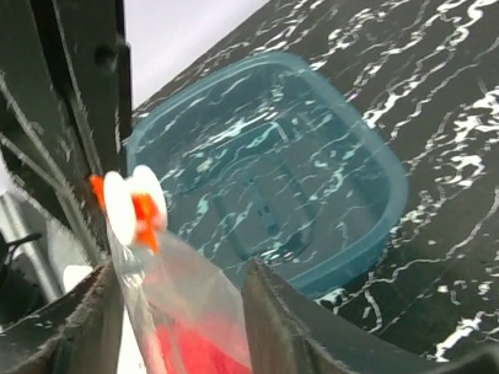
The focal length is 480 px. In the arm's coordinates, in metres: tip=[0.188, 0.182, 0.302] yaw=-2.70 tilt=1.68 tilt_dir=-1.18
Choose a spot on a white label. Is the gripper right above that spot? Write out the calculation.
White label: pixel (133, 373)
Where the gripper would land: (179, 263)
Error right in the image ~ -0.042 m
Error up in the image ~ -0.007 m
Image right, in the arm's axes = (cos(yaw), sin(yaw)) = (cos(-2.70), sin(-2.70)) = (-0.904, -0.427)
Image up, in the arm's axes = (-sin(yaw), cos(yaw)) = (0.427, -0.904)
Move = error right * image right + error up * image up = -0.042 * (-0.904, -0.427) + (-0.007) * (0.427, -0.904) = (0.035, 0.024) m
Target = tip + move = (0.188, 0.182) + (0.035, 0.024) = (0.223, 0.206) m
Length of the move = sqrt(0.035**2 + 0.024**2) = 0.042 m
Lined up (within 0.02 m)? 0.042 >= 0.02, so no
